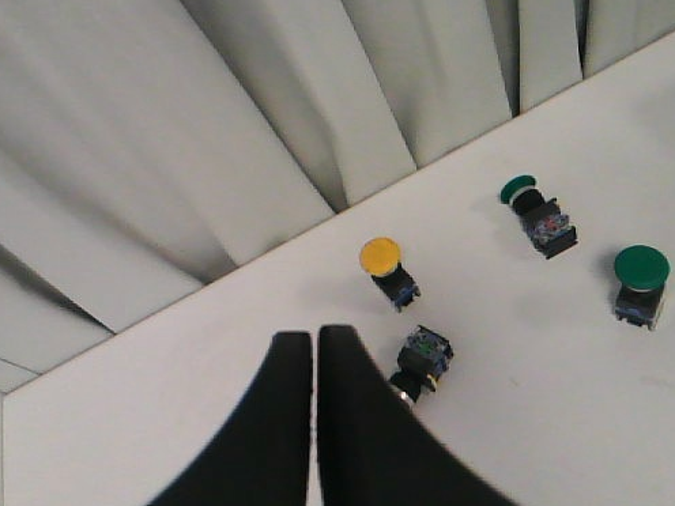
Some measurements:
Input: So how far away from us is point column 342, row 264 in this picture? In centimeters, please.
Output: Depth: 71.8 centimeters.
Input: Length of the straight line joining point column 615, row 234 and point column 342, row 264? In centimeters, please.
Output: About 27.1 centimeters apart.
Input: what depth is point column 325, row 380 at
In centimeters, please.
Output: The depth is 10.1 centimeters.
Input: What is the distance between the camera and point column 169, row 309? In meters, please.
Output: The camera is 0.773 meters from point column 169, row 309.
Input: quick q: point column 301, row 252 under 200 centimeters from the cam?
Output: yes
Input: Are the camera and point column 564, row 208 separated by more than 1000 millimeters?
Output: no
